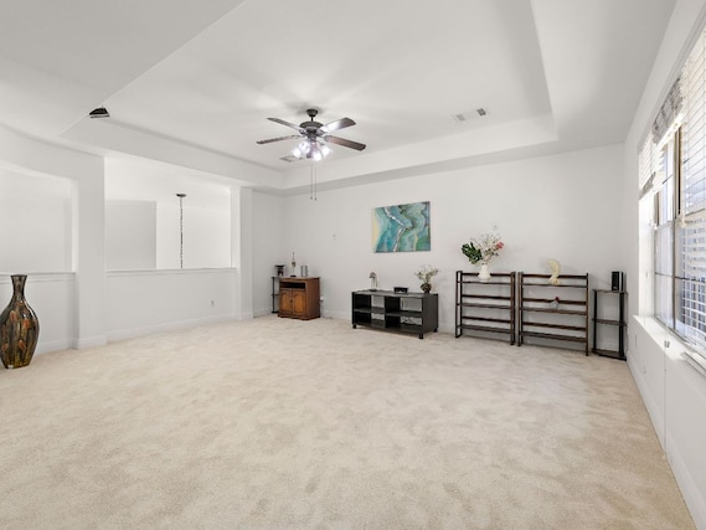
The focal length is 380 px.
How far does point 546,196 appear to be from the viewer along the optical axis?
504 centimetres

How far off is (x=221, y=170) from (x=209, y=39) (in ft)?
10.7

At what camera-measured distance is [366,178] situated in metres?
6.20

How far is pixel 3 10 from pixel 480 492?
350 cm

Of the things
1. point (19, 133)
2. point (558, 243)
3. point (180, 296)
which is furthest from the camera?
point (180, 296)

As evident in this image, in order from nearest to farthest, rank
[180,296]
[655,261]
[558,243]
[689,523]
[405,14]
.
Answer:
[689,523] < [405,14] < [655,261] < [558,243] < [180,296]

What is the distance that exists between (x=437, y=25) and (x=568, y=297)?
3708mm

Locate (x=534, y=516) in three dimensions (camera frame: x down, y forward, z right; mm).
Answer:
(1084, 1656, 777)

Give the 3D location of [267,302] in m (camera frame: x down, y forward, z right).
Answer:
(0.74, 7.40, -1.70)

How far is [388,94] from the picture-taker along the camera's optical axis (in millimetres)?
3816

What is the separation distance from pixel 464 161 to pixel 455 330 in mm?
2342

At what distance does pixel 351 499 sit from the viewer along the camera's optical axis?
68.8 inches

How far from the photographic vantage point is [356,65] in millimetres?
3218

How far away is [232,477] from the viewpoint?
74.9 inches

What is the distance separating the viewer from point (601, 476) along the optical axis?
197 centimetres

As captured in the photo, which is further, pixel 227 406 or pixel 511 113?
pixel 511 113

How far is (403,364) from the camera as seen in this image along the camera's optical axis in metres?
3.99

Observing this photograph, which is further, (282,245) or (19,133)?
(282,245)

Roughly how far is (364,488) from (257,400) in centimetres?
137

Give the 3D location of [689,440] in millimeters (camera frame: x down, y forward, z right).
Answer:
(803, 1796, 1541)

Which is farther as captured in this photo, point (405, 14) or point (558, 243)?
point (558, 243)

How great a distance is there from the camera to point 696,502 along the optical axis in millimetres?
1649

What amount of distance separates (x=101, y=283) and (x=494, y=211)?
543cm
